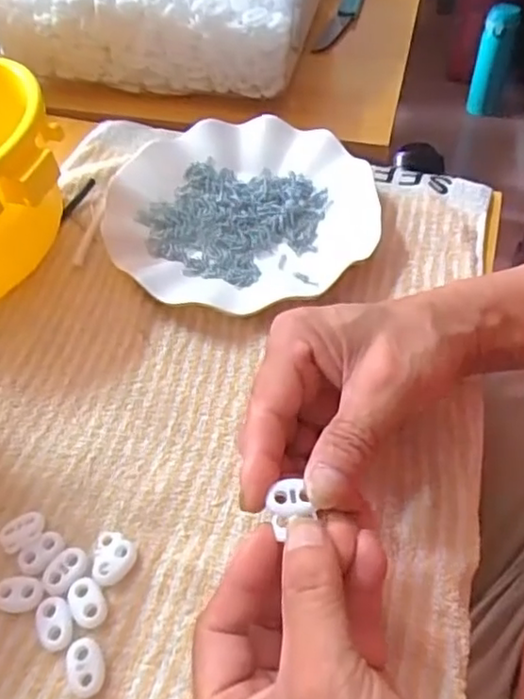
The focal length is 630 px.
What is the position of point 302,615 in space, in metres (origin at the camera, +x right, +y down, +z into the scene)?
(0.014, 0.090, 0.225)

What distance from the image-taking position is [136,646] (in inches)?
11.54

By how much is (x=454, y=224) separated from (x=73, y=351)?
267 millimetres

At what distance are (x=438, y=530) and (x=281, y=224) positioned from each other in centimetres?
21.7

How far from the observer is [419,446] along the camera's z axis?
0.341m

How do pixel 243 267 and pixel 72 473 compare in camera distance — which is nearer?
pixel 72 473

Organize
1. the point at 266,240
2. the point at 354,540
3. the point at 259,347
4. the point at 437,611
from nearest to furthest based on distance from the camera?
1. the point at 354,540
2. the point at 437,611
3. the point at 259,347
4. the point at 266,240

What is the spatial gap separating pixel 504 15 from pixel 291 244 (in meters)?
1.068

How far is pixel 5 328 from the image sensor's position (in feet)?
1.300

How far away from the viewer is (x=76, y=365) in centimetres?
38.0

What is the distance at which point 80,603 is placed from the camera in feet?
0.977

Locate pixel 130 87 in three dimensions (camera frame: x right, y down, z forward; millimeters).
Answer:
(-117, -232, 535)

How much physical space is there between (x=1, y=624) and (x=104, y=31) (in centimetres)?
42.8

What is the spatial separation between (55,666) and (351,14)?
0.612 m

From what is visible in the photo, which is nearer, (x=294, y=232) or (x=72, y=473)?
(x=72, y=473)

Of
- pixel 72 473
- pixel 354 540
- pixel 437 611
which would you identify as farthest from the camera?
pixel 72 473

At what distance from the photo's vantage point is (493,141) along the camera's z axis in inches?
51.59

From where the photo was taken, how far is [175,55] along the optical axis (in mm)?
495

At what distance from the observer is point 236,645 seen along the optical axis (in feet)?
0.807

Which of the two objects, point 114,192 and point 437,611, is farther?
point 114,192

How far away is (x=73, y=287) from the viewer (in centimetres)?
41.7

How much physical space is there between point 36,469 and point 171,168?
23.3 cm

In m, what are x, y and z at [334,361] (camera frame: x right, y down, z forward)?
(0.032, 0.005, 0.283)
